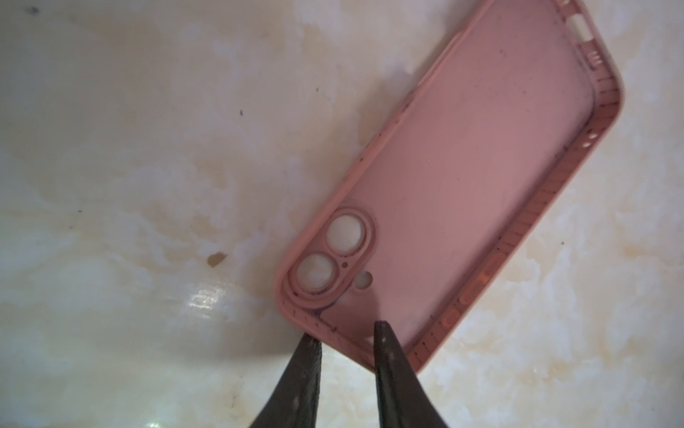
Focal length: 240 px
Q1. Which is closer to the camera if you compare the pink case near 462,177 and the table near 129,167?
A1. The table

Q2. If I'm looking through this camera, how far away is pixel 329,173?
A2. Approximately 0.087 m

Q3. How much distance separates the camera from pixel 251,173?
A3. Approximately 0.082 m

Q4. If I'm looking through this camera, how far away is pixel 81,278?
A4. Approximately 0.077 m

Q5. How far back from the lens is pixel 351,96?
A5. Approximately 0.085 m

